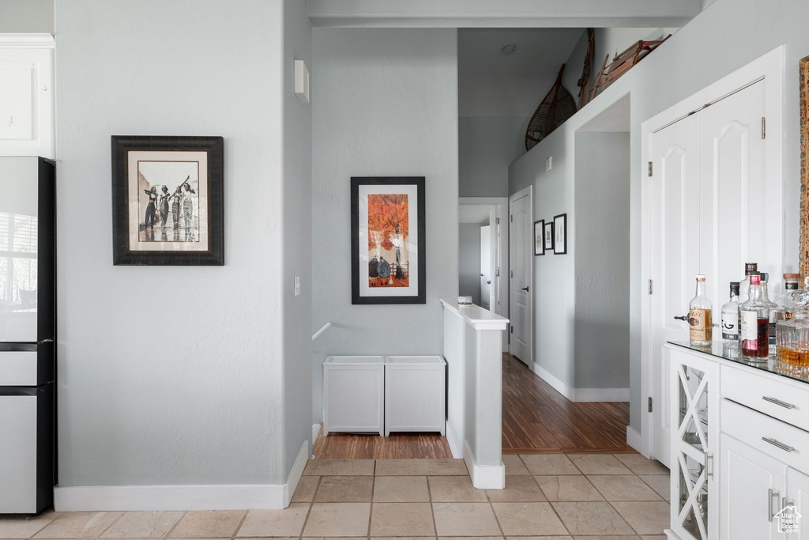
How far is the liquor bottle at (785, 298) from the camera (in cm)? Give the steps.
Edges: (793, 273), (779, 319)
Real size: about 16.6 cm
Apparent size = sqrt((793 - 779)^2 + (319 - 273)^2) = 48 px
Focal length: about 470 px
Distance from the camera = focal length * real size / apparent size = 470 * 16.6 / 48 = 162.5 cm
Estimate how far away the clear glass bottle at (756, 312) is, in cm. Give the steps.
Edges: (754, 274), (754, 360)
Real size: about 30.3 cm
Apparent size = 360 - 274 = 86 px
Distance from the camera = focal length * real size / apparent size = 470 * 30.3 / 86 = 165.6 cm
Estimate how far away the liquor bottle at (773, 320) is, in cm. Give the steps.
Edges: (764, 272), (775, 354)
Real size: about 30.5 cm
Apparent size = sqrt((775 - 764)^2 + (354 - 272)^2) = 83 px
Distance from the camera = focal length * real size / apparent size = 470 * 30.5 / 83 = 172.7 cm
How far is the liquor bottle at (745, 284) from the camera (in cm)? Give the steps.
Edges: (753, 262), (742, 302)
Real size: about 18.5 cm
Apparent size = sqrt((753 - 742)^2 + (302 - 262)^2) = 41 px
Distance from the camera = focal length * real size / apparent size = 470 * 18.5 / 41 = 212.1 cm
